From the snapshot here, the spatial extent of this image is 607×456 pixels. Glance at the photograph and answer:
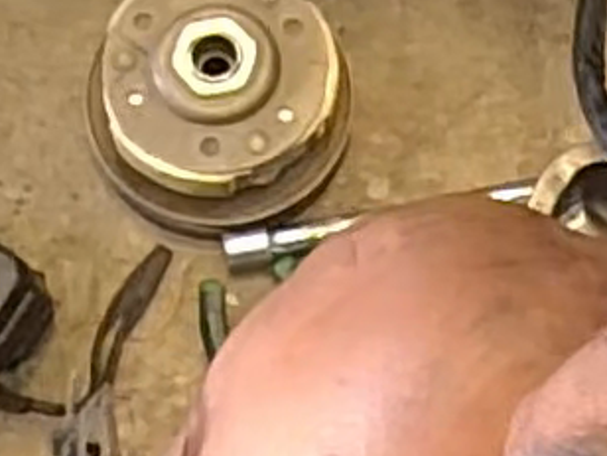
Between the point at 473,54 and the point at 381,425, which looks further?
the point at 473,54

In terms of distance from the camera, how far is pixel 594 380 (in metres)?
0.188

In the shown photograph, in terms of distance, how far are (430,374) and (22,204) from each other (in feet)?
1.617

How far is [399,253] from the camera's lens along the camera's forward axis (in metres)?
0.273

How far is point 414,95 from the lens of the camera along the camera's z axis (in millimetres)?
721

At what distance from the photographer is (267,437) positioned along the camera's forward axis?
0.882 ft

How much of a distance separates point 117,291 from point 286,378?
16.78 inches

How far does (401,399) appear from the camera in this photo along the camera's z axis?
25.0cm

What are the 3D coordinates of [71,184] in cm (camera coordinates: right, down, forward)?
(-13.0, -2.4, 70.9)

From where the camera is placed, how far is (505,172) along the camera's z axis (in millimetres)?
713

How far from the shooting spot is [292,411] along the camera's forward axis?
0.869ft

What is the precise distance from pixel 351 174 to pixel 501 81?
0.101 m

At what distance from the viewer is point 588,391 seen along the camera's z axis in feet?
0.617

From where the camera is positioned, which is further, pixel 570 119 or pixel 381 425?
pixel 570 119

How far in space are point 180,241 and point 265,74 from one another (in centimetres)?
11.0

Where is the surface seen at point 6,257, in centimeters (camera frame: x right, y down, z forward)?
(-14.5, 1.5, 61.3)

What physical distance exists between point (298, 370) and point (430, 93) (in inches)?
18.59

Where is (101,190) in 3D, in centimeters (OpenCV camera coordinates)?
(-11.3, -2.1, 70.5)

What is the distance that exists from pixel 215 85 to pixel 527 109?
18.7cm

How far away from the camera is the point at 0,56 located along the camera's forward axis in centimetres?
73.0
